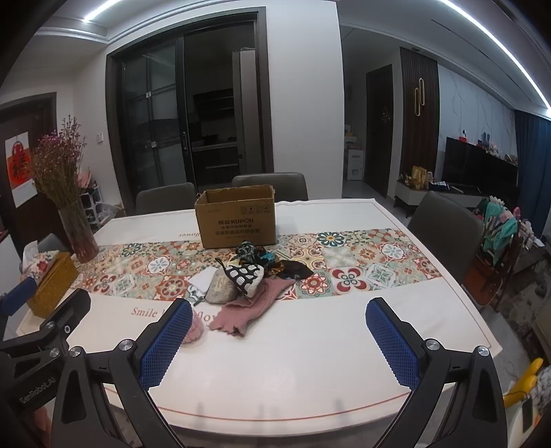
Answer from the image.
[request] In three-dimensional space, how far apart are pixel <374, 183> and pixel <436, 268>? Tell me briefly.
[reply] Roughly 324 centimetres in a straight line.
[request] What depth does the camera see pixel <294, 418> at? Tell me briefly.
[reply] The depth is 24 centimetres.
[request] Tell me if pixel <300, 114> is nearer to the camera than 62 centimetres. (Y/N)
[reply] N
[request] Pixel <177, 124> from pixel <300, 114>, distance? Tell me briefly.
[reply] About 108 centimetres.
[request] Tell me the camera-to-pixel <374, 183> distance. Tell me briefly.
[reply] Approximately 334 centimetres.
